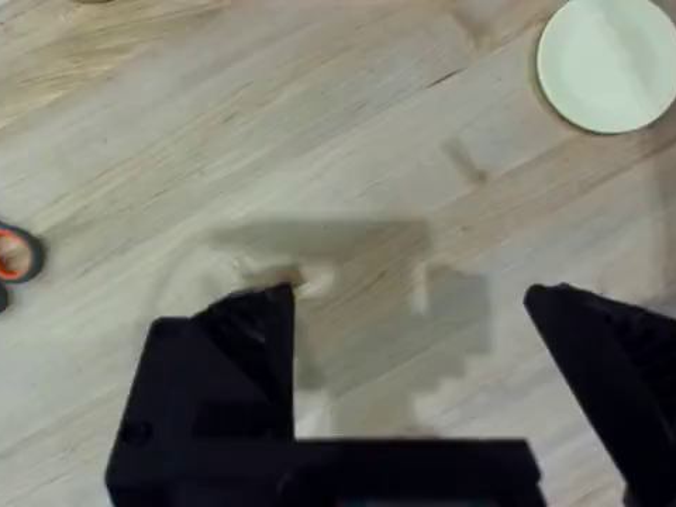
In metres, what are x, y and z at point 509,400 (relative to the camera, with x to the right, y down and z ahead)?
(0.133, 0.115, 0.412)

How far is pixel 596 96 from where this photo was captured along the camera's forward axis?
42.7 centimetres

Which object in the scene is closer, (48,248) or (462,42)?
(48,248)

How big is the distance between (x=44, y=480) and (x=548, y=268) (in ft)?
1.41

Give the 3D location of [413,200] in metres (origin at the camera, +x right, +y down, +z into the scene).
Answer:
(0.059, -0.042, 0.416)

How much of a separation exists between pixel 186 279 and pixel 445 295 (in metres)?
0.21

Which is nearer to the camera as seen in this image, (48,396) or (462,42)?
(48,396)

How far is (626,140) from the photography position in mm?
431

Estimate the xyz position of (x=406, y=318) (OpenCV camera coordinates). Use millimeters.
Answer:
(53, 52, 410)

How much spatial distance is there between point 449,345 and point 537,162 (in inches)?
6.37

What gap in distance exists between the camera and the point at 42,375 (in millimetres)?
387

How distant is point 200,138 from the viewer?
16.05 inches

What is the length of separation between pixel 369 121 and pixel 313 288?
0.14 meters

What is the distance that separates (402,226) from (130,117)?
236mm

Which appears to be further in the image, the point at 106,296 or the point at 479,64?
the point at 479,64

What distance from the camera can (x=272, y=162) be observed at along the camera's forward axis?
41.0 cm

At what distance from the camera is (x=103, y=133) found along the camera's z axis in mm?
403

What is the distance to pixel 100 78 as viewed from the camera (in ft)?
1.33

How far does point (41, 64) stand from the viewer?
40.3 cm

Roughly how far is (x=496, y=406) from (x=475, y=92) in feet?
0.82

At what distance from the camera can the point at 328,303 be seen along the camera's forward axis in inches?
16.01
